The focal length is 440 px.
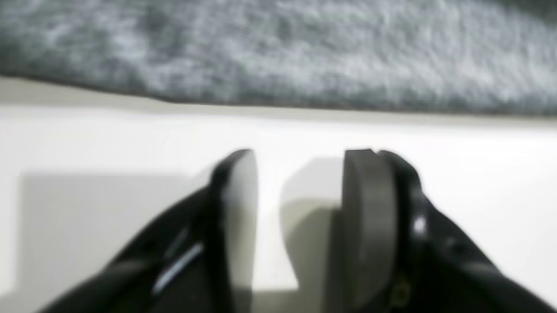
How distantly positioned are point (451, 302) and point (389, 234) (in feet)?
0.058

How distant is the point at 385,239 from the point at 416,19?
0.336 feet

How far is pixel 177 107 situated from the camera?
150 millimetres

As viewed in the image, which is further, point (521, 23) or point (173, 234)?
point (521, 23)

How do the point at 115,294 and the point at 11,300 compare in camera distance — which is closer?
the point at 115,294

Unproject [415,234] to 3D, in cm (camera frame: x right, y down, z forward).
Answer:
(2.7, 1.5, 8.2)

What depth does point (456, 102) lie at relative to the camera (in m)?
0.150

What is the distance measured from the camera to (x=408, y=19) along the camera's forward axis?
0.160 m

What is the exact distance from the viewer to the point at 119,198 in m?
0.140

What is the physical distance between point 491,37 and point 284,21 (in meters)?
0.074

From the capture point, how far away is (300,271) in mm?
133

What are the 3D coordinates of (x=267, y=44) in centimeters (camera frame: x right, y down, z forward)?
(-0.3, -3.7, 15.5)

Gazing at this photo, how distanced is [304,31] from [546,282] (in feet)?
0.382

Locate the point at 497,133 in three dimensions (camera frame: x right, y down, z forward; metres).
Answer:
(0.076, -0.008, 0.149)

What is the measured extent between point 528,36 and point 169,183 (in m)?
0.136

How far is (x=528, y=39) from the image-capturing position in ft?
0.518

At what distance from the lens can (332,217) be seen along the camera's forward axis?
0.139 meters

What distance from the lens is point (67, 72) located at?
0.486ft

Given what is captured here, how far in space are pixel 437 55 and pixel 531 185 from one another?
0.182 feet

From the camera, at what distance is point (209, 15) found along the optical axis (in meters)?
0.157
